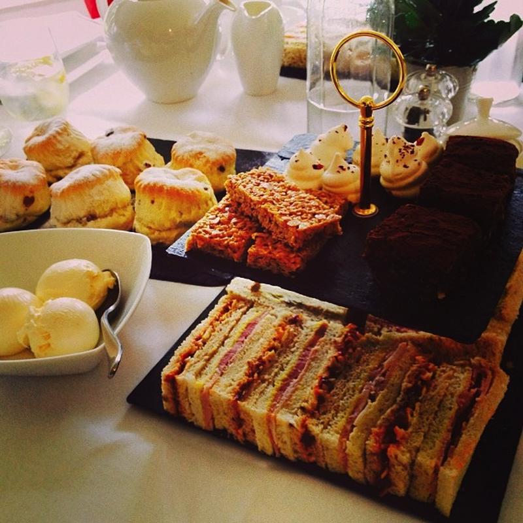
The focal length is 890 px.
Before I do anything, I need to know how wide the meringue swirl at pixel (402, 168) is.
4.5 cm.
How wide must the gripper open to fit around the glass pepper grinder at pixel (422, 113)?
5.4 cm.
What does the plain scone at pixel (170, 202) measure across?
5.9 cm.
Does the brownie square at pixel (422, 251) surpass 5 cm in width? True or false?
True.
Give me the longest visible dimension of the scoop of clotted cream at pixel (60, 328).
5.3 cm.
